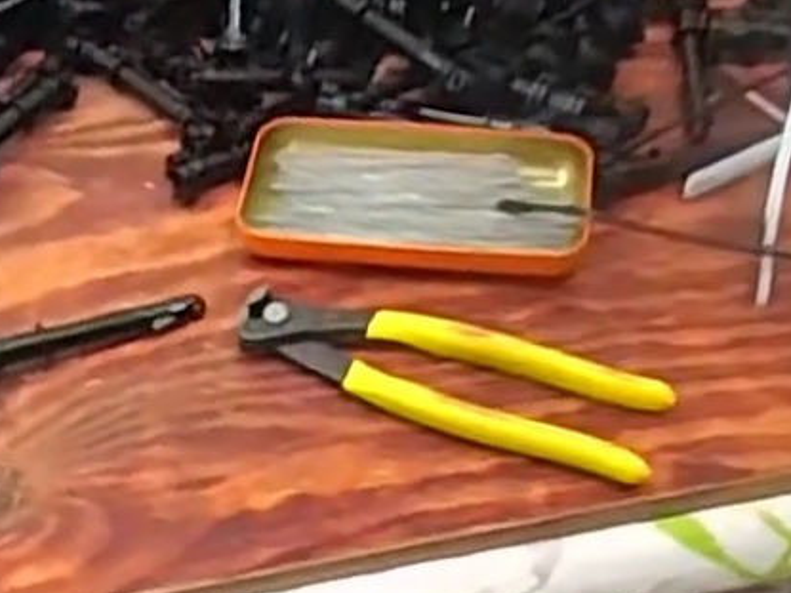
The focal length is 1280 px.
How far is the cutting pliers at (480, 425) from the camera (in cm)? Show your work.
Opposite edges: (238, 336), (648, 463)
True size across the view ≈ 16.6 cm
Size in pixels = √((648 − 238)² + (463 − 336)²) = 429 px
Distance from the camera = focal length × true size ÷ size in pixels = 1280 × 16.6 ÷ 429 = 49.5 cm
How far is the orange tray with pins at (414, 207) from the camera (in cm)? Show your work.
Opposite edges: (241, 185), (591, 207)
True size across the view ≈ 15.0 cm
Size in pixels = √((591 − 241)² + (207 − 185)²) = 351 px
Distance from the camera = focal length × true size ÷ size in pixels = 1280 × 15.0 ÷ 351 = 54.7 cm
